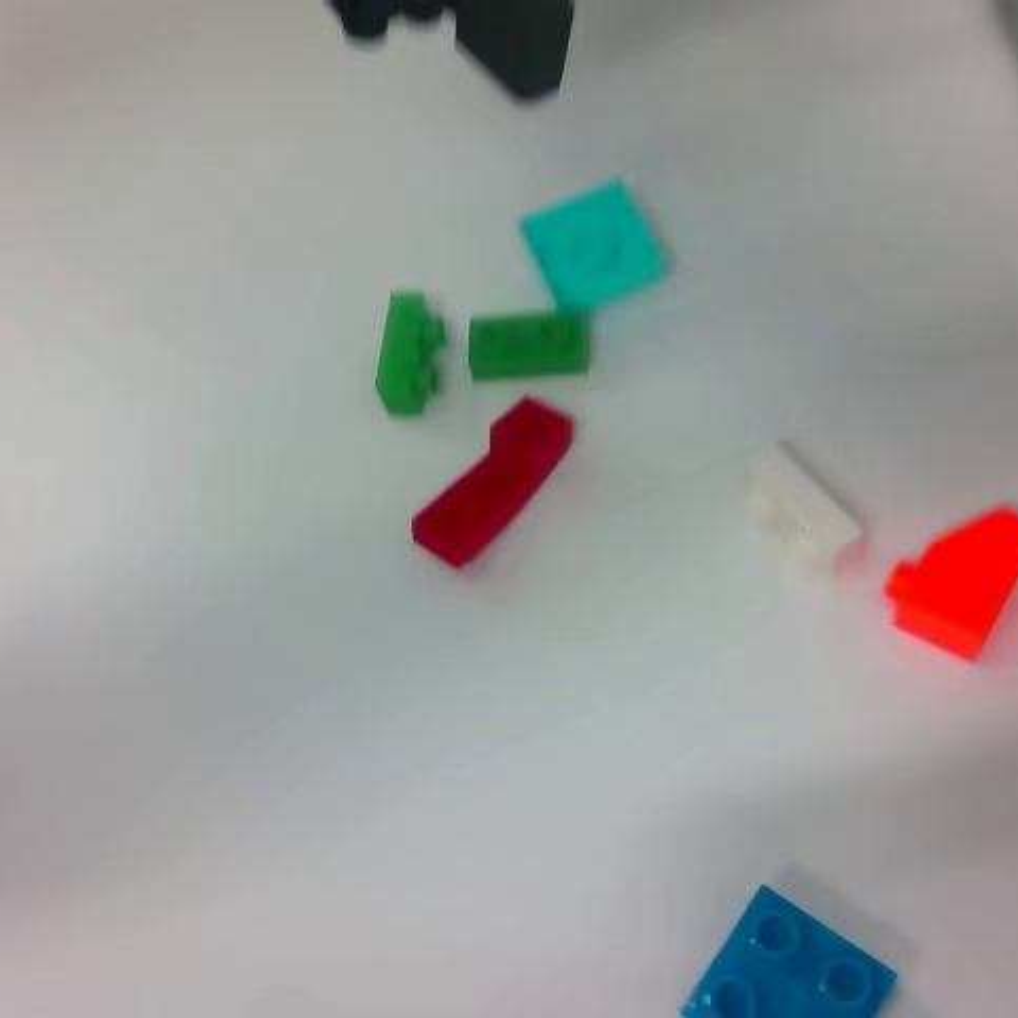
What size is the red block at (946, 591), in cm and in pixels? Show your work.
Real span ≈ 3.1 cm
Endpoints: (923, 637), (988, 513)
Span in the image = sqrt((988 - 923)^2 + (637 - 513)^2) = 140 px
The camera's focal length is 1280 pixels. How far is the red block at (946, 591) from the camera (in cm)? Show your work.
Depth = focal length * real span / span in the image = 1280 * 3.1 / 140 = 28.3 cm
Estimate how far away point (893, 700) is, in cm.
28.7
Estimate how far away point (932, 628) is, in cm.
28.5
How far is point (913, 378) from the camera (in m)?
0.32
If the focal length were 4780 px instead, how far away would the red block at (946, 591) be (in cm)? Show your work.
Depth = focal length * real span / span in the image = 4780 * 3.1 / 140 = 105.8 cm
